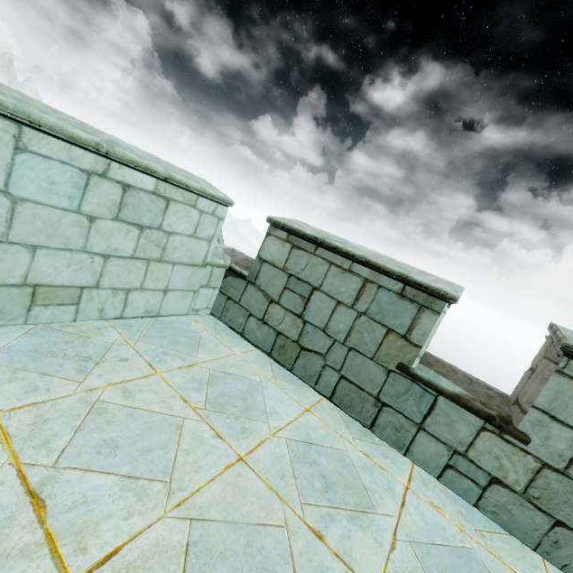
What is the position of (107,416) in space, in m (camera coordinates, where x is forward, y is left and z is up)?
(1.95, 1.21, -0.88)

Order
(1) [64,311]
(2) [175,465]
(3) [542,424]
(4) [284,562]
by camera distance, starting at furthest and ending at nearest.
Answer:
(1) [64,311]
(3) [542,424]
(2) [175,465]
(4) [284,562]

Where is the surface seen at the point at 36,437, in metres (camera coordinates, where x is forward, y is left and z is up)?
(1.63, 1.41, -0.85)

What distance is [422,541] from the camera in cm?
201

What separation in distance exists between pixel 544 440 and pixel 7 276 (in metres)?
4.47

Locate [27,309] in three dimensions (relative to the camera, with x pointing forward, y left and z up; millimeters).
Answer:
(2441, 2190, -191)

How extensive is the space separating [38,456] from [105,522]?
53 centimetres

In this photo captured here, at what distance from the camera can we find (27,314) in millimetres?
2460

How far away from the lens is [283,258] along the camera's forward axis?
12.1ft

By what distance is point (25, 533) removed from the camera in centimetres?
124

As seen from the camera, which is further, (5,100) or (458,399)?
(458,399)

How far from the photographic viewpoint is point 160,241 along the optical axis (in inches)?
124

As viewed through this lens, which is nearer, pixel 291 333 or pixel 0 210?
pixel 0 210

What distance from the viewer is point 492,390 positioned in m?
2.95

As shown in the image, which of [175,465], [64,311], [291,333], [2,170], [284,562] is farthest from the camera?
[291,333]

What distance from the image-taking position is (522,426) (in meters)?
2.43

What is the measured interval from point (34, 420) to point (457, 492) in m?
3.39

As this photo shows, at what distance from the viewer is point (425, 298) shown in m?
2.84

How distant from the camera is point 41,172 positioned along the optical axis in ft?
6.99

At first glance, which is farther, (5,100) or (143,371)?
(143,371)

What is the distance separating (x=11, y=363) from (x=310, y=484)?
230cm

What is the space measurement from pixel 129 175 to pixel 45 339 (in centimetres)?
157

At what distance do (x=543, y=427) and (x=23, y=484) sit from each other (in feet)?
11.6
